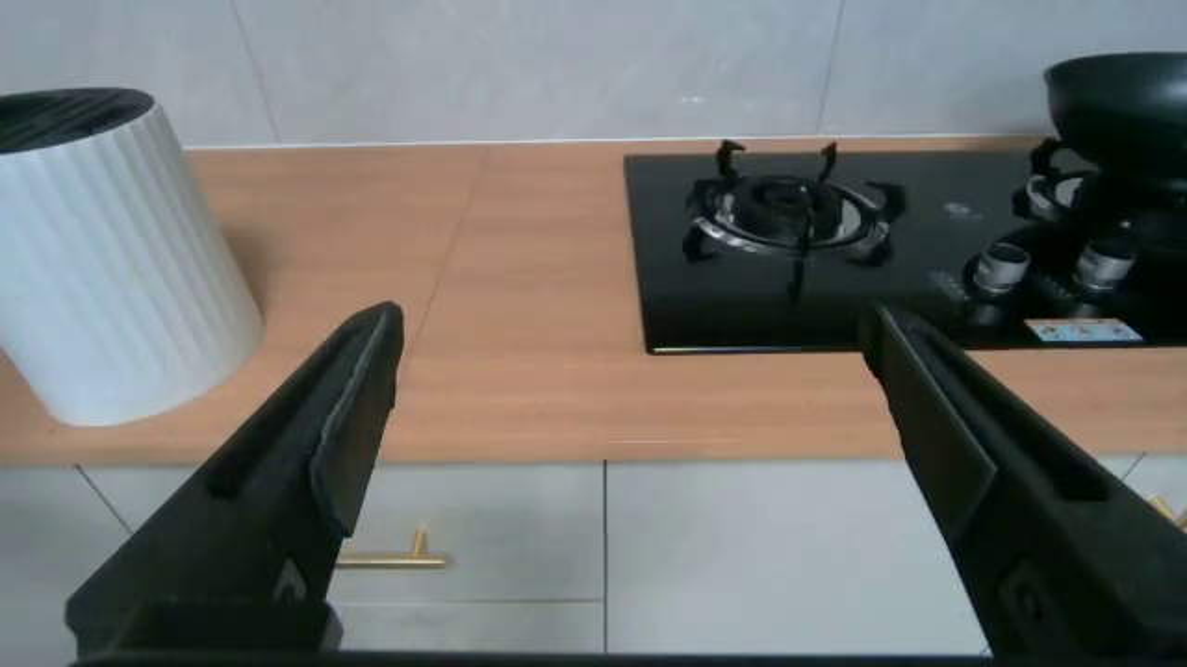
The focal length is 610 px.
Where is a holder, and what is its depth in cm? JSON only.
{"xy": [112, 251], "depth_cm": 37.9}
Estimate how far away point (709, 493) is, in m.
0.450
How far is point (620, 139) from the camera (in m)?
0.874
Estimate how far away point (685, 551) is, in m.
0.501
